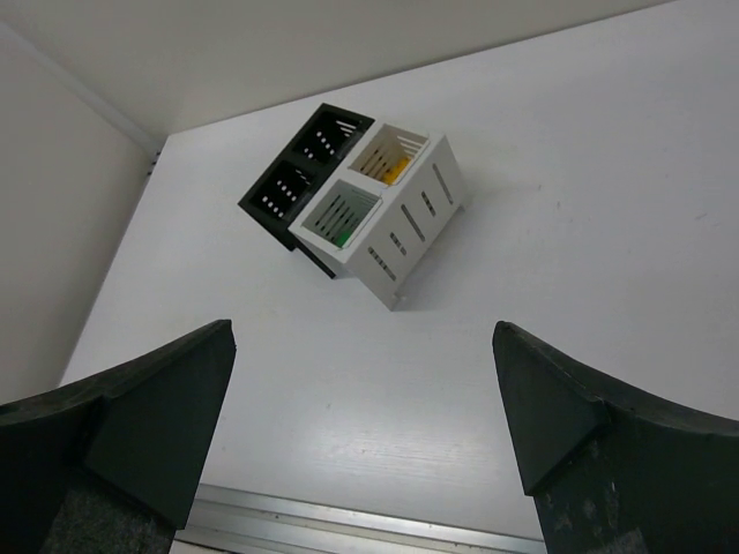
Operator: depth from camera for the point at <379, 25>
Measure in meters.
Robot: Approximately 0.729 meters.
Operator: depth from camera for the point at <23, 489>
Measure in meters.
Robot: Approximately 0.063 meters.
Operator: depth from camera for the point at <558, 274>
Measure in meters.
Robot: Approximately 0.519 meters.
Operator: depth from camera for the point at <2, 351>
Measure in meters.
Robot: Approximately 0.767 meters.
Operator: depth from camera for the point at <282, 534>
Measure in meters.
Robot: Approximately 0.517 meters.
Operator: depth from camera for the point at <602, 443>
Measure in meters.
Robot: Approximately 0.079 meters.
